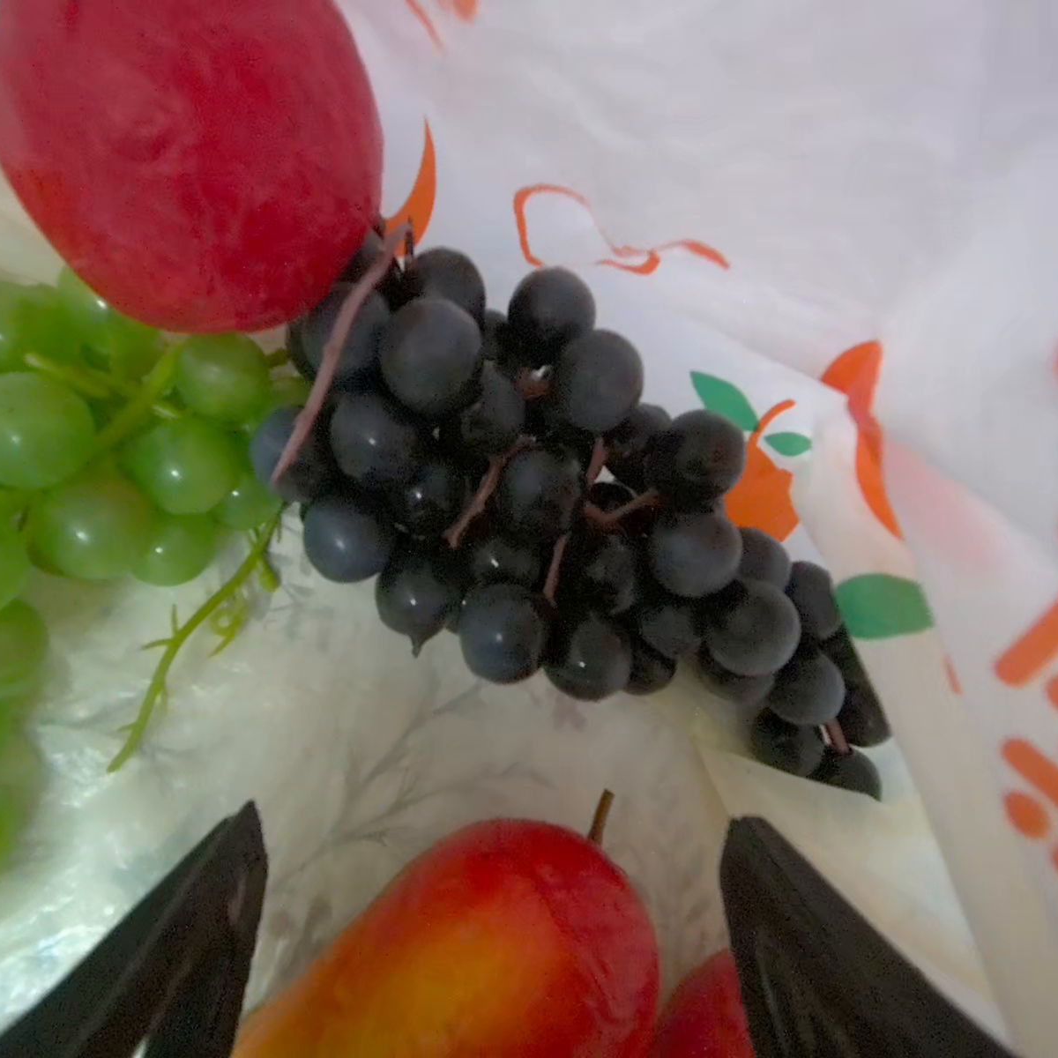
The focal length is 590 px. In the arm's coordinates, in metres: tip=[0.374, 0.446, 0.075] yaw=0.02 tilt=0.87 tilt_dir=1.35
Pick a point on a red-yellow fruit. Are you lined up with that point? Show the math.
Red-yellow fruit: pixel (464, 942)
Spot straight below the gripper: (476, 844)
Gap right in the picture ≈ -0.004 m
Gap up in the picture ≈ -0.012 m
Picture right, in the arm's axes = (cos(yaw), sin(yaw)) = (cos(0.02), sin(0.02)) = (1.000, 0.020)
Picture up, in the arm's axes = (-sin(yaw), cos(yaw)) = (-0.020, 1.000)
Move = gap right · picture right + gap up · picture up = -0.004 · (1.000, 0.020) + (-0.012) · (-0.020, 1.000) = (-0.004, -0.012) m
Goal = tip + move = (0.374, 0.446) + (-0.004, -0.012) = (0.370, 0.434) m
Length of the move = √((-0.004)² + (-0.012)²) = 0.013 m
Lined up (within 0.02 m)? 0.013 < 0.02, so yes
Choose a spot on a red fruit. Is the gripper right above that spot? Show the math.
Red fruit: pixel (178, 156)
Spot straight below the gripper: (476, 844)
Gap right in the picture ≈ -0.056 m
Gap up in the picture ≈ 0.085 m
Picture right, in the arm's axes = (cos(yaw), sin(yaw)) = (cos(0.02), sin(0.02)) = (1.000, 0.020)
Picture up, in the arm's axes = (-sin(yaw), cos(yaw)) = (-0.020, 1.000)
Move = gap right · picture right + gap up · picture up = -0.056 · (1.000, 0.020) + 0.085 · (-0.020, 1.000) = (-0.058, 0.084) m
Goal = tip + move = (0.374, 0.446) + (-0.058, 0.084) = (0.316, 0.530) m
Length of the move = √((-0.058)² + 0.084²) = 0.102 m
Lined up (within 0.02 m)? 0.102 ≥ 0.02, so no
